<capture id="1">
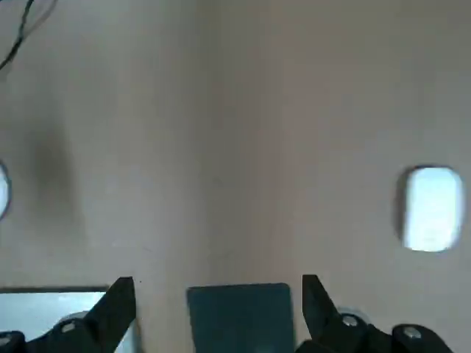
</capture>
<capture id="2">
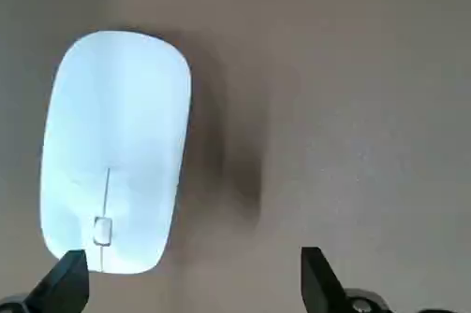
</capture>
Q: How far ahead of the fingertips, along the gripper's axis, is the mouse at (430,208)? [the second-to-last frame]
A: Roughly 20.8 centimeters.
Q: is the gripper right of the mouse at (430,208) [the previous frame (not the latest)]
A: No.
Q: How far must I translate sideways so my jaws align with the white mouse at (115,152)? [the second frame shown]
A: Approximately 3.4 centimeters to the left.
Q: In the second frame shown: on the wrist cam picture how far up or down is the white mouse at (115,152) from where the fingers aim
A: Around 4.3 centimeters up, I think.
